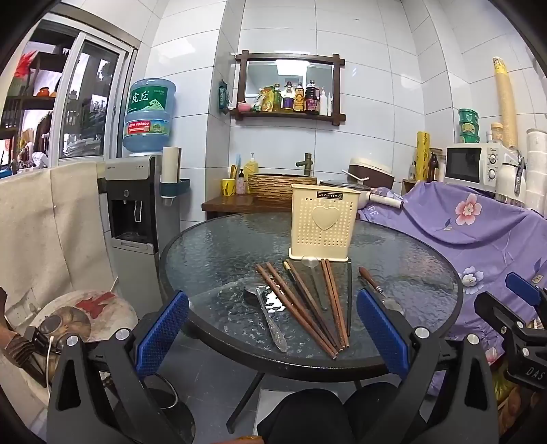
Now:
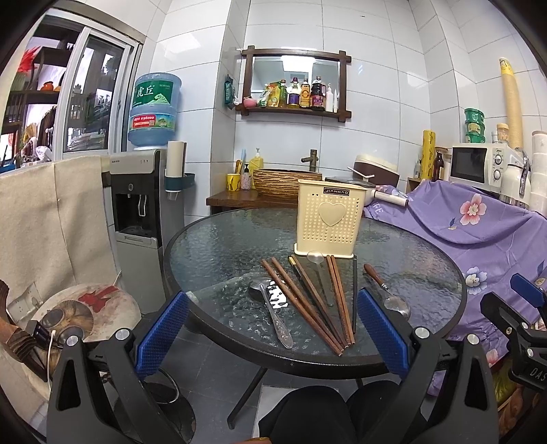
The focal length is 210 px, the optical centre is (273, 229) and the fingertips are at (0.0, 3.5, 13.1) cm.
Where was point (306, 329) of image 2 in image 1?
[301, 333]
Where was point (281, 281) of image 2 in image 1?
[275, 286]
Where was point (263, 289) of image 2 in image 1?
[258, 293]
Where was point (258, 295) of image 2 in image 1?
[253, 300]
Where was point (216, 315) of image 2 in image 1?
[212, 320]
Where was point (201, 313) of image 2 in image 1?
[197, 318]
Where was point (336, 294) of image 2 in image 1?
[331, 298]
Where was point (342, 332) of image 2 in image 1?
[336, 335]
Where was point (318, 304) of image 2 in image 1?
[312, 308]
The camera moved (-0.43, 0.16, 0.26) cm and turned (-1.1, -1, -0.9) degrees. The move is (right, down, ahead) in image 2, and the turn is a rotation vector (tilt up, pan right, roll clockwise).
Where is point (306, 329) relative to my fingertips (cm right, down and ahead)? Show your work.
Match in image 1: (301, 333)
Lens distortion: small
Corrected for the turn = (301, 333) rotated by (1.1, 1, 0.9) degrees = (303, 329)
Disparity in x = 303 - 306 = -3 px, too small to triangulate
Depth ~ 24.2 cm
Right of the camera ~ 4.3 cm
Down from the camera ~ 12.6 cm
Offset = (right, down, depth) - fingertips = (4.3, 12.6, 24.2) - (0.0, 3.5, 13.1) = (4.3, 9.1, 11.1) cm
Between the fingers? no
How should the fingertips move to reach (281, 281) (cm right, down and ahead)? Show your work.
Match in image 1: (275, 286)
Lens distortion: small
Corrected for the turn = (275, 286) rotated by (1.1, 1, 0.9) degrees = (278, 282)
Disparity in x = 278 - 281 = -3 px, too small to triangulate
Depth ~ 33.5 cm
Right of the camera = (x - centre x) * depth / focal length = (281 - 273) * 33.5 / 210 = 1.3 cm
Down from the camera = (y - centre y) * depth / focal length = (281 - 229) * 33.5 / 210 = 8.3 cm
Offset = (right, down, depth) - fingertips = (1.3, 8.3, 33.5) - (0.0, 3.5, 13.1) = (1.3, 4.8, 20.4) cm
Between the fingers? no
